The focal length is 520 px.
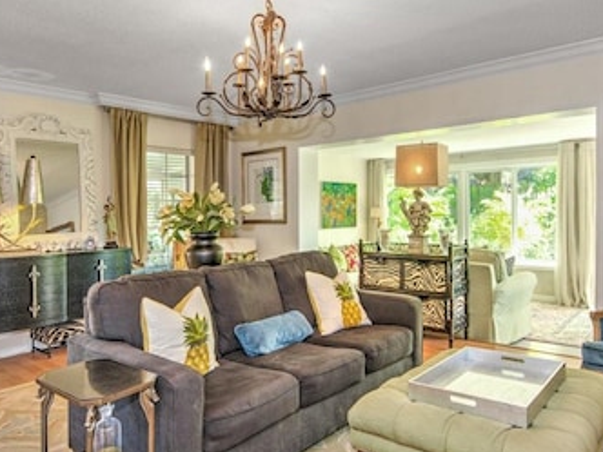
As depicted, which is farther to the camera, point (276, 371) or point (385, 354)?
point (385, 354)

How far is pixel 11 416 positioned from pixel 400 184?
12.1ft

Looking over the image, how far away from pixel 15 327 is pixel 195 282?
226cm

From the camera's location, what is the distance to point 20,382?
3906 mm

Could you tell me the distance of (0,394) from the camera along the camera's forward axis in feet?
11.9

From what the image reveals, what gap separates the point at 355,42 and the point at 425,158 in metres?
1.51

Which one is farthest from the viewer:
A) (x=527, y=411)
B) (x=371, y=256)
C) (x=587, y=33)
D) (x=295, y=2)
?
(x=371, y=256)

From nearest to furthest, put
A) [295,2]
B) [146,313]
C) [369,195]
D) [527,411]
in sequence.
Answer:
[527,411]
[146,313]
[295,2]
[369,195]

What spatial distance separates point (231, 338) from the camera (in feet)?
9.82

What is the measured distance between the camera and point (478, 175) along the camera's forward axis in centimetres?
811

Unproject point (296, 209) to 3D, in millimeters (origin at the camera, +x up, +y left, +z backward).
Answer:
(182, 60, -5981)

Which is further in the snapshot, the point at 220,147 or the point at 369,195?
the point at 369,195

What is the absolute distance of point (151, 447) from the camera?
1935 mm

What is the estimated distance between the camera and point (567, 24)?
3.54m

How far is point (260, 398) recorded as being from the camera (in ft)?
7.68

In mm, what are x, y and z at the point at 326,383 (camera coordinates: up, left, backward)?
(-840, -127, -2736)

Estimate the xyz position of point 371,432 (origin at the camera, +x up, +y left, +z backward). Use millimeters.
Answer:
(-870, -291, -2162)

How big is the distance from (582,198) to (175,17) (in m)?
5.94

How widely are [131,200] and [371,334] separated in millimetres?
3186

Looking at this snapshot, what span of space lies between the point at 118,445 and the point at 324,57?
3134 millimetres

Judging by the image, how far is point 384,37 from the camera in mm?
3694

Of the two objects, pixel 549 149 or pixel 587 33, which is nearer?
pixel 587 33

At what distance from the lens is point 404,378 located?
2490mm
